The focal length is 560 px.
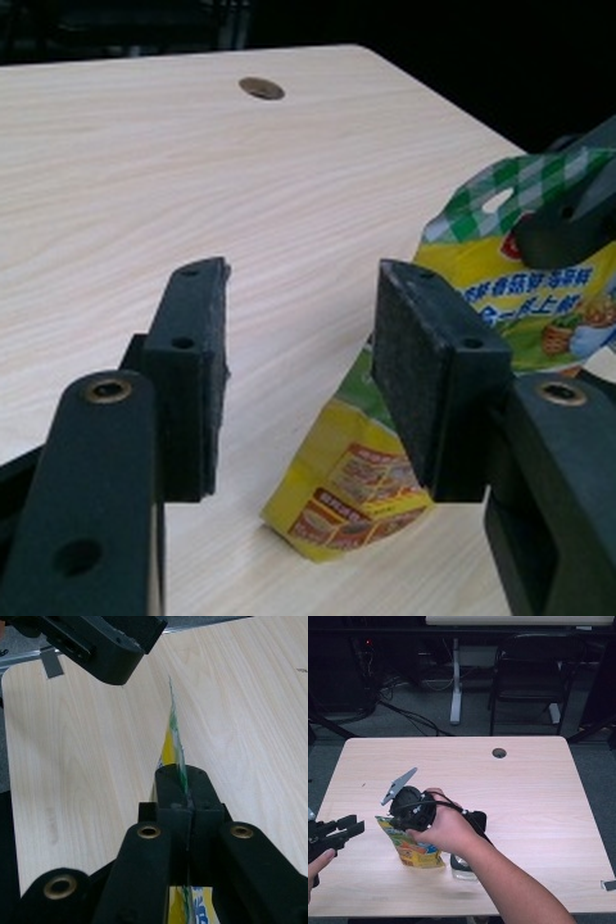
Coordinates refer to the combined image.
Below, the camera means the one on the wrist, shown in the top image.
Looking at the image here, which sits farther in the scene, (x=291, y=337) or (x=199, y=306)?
(x=291, y=337)

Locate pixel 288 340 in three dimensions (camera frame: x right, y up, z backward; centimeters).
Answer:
(-1.3, -2.0, -34.7)

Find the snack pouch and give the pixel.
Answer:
[491, 319]

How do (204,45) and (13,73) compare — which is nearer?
(13,73)

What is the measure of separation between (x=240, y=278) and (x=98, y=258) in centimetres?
9.2

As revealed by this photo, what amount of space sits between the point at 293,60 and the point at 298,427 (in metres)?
0.52

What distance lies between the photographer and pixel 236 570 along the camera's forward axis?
243 millimetres

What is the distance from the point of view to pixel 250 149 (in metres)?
0.49

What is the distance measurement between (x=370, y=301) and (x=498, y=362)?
0.32 metres

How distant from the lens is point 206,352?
7.9cm

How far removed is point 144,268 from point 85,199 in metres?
0.08

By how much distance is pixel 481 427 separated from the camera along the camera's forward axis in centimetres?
8.2

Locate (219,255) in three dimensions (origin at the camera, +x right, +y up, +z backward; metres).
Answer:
(-0.062, 0.037, -0.384)

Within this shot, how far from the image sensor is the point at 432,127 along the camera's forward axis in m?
0.65

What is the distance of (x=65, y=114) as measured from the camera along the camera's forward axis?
0.45 meters

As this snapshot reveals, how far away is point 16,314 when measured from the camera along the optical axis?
297 mm

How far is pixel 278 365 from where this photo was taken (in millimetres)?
330

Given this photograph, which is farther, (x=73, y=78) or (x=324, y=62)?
(x=324, y=62)
